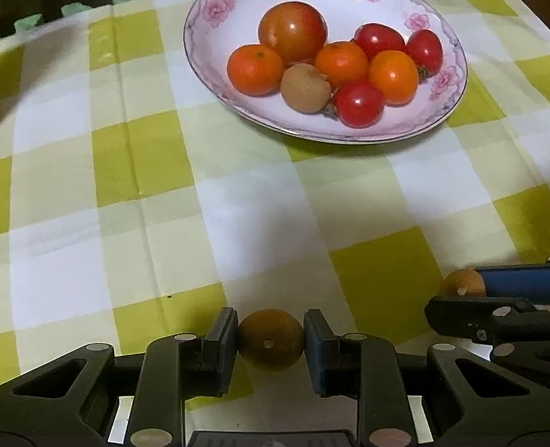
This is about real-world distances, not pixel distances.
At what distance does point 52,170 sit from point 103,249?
65 millimetres

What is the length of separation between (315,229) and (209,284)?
0.061 m

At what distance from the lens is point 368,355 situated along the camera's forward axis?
94 millimetres

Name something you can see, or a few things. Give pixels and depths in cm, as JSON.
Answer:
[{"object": "white floral plate", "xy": [219, 88], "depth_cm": 21.1}, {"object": "yellow-green checked cloth", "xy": [144, 212], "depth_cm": 20.6}, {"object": "large tomato", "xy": [291, 30], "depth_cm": 22.1}, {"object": "small brown round fruit", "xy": [271, 338], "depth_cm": 13.9}]

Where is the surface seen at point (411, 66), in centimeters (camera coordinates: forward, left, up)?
(22.2, -8.2, 9.5)

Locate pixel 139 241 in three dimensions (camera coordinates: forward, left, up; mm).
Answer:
(198, 69, -9)

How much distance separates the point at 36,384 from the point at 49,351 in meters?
0.111

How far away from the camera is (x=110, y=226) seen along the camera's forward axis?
0.658 feet

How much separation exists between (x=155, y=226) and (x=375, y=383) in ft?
0.499

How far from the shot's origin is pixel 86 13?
0.897ft

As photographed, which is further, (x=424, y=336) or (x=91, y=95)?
(x=91, y=95)

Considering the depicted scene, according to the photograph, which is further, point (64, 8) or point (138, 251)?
point (64, 8)

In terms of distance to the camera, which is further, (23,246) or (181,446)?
(23,246)

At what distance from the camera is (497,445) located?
53 mm

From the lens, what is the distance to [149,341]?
0.177m

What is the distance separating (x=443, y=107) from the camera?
0.212 m

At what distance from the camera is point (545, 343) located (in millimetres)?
97

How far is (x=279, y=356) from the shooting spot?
13.8cm
